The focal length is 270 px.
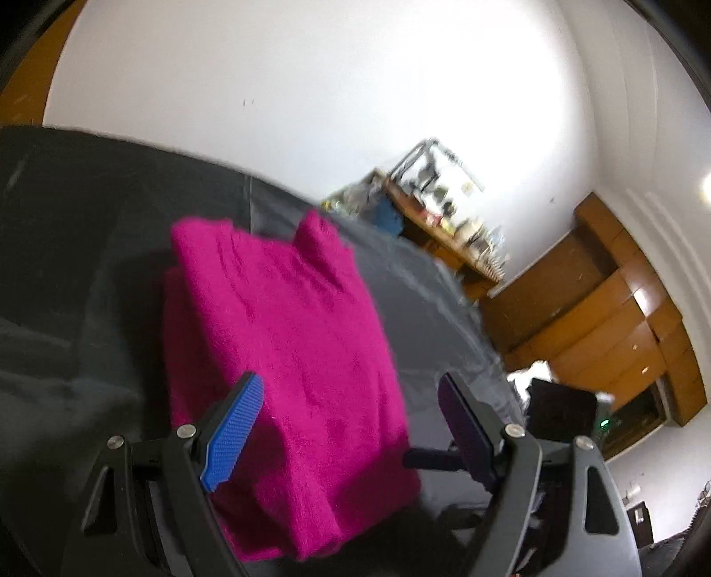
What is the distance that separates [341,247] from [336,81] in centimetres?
132.0

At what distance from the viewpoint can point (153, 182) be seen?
0.24 m

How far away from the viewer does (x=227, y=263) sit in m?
0.19

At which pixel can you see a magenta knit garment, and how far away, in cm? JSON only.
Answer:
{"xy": [285, 364], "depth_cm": 17.2}

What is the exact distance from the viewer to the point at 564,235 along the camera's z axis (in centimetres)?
316.6

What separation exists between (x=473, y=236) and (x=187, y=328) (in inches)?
100.93

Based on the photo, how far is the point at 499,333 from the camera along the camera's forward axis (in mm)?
3714

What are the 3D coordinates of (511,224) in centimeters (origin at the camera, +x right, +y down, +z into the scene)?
(181.4, -85.8, 258.6)

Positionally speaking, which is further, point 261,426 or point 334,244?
point 334,244

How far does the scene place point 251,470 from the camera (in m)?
0.12

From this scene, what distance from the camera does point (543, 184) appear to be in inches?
84.06

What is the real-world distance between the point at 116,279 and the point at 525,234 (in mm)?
3686

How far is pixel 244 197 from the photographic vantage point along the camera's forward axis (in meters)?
0.34

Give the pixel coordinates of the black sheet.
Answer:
[67,266]

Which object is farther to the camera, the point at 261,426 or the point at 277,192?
the point at 277,192

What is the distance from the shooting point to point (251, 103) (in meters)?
1.03

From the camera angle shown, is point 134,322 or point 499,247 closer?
point 134,322

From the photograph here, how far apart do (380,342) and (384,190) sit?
5.134 feet

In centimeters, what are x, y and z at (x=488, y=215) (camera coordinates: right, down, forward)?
(136.9, -84.3, 235.1)
